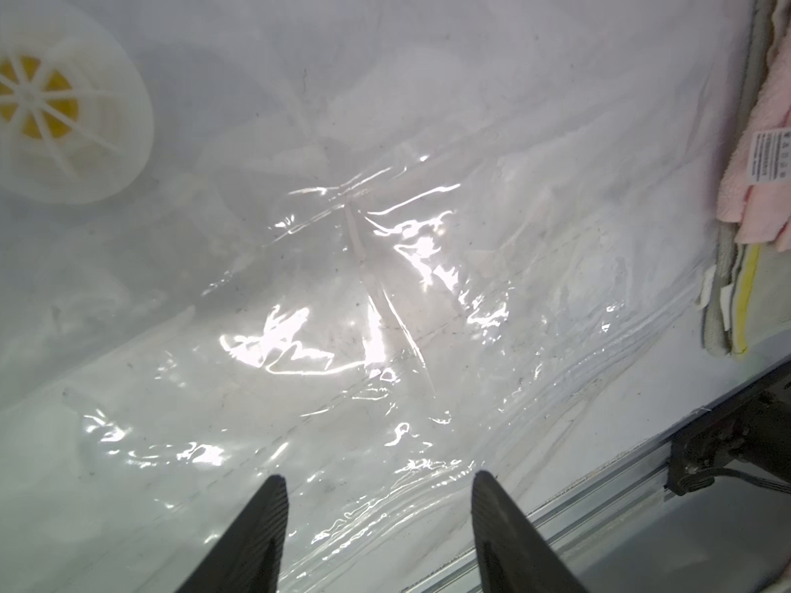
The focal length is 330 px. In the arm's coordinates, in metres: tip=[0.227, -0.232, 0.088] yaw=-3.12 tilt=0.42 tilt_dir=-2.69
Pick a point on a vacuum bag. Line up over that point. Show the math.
Vacuum bag: at (312, 328)
Where the gripper would land: (306, 367)
Gap right in the picture ≈ 0.003 m
Gap up in the picture ≈ 0.019 m
Picture right, in the arm's axes = (cos(yaw), sin(yaw)) = (cos(-3.12), sin(-3.12)) = (-1.000, -0.022)
Picture up, in the arm's axes = (-sin(yaw), cos(yaw)) = (0.022, -1.000)
Move = gap right × picture right + gap up × picture up = 0.003 × (-1.000, -0.022) + 0.019 × (0.022, -1.000) = (-0.003, -0.019) m
New position = tip + move = (0.227, -0.232) + (-0.003, -0.019) = (0.224, -0.251) m
Distance to move = √((-0.003)² + (-0.019)²) = 0.019 m
Already lined up (within 0.02 m)? 0.019 < 0.02, so yes
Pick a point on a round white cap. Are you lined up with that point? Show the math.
Round white cap: at (34, 103)
Where the gripper would land: (306, 367)
Gap right in the picture ≈ -0.079 m
Gap up in the picture ≈ 0.100 m
Picture right, in the arm's axes = (cos(yaw), sin(yaw)) = (cos(-3.12), sin(-3.12)) = (-1.000, -0.022)
Picture up, in the arm's axes = (-sin(yaw), cos(yaw)) = (0.022, -1.000)
Move = gap right × picture right + gap up × picture up = -0.079 × (-1.000, -0.022) + 0.100 × (0.022, -1.000) = (0.081, -0.098) m
New position = tip + move = (0.227, -0.232) + (0.081, -0.098) = (0.308, -0.330) m
Distance to move = √(0.081² + (-0.098)²) = 0.127 m
Lined up (within 0.02 m)? 0.127 ≥ 0.02, so no
